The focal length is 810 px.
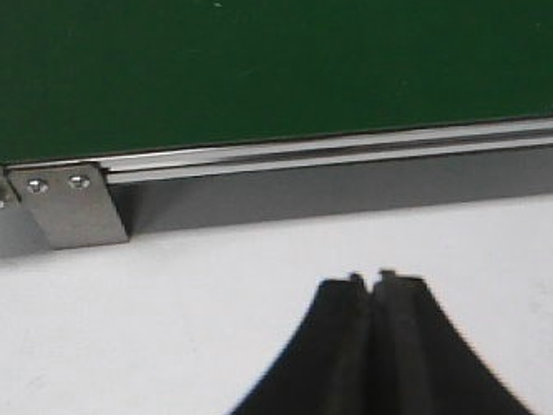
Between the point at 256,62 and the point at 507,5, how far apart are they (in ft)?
0.378

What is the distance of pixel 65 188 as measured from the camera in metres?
0.337

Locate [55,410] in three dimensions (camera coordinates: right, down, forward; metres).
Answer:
(-0.088, 0.082, 0.353)

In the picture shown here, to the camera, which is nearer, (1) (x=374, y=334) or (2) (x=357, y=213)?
(1) (x=374, y=334)

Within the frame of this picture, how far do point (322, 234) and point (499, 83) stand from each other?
10.9cm

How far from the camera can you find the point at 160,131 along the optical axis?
0.329m

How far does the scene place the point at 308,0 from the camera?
0.358m

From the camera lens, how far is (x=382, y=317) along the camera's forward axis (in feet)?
0.366

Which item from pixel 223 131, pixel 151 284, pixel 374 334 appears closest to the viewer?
pixel 374 334

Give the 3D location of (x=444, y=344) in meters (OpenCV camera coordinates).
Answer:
(0.020, 0.016, 0.098)

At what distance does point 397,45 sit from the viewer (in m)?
0.343

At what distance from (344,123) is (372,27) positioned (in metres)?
0.053

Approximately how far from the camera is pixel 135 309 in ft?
1.216

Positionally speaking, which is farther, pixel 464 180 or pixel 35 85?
pixel 464 180

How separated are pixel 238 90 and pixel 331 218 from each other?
8.4cm

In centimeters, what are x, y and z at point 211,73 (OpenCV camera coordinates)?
(-2.7, -5.6, 34.1)

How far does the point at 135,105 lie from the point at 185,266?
82mm

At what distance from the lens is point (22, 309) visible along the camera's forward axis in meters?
0.374

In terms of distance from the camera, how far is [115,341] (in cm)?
36.5

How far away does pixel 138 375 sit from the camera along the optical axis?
1.172 ft

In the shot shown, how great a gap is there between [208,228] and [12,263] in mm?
87

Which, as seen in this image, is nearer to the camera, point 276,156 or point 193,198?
point 276,156

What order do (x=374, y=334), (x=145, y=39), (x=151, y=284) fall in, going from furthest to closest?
(x=151, y=284) → (x=145, y=39) → (x=374, y=334)
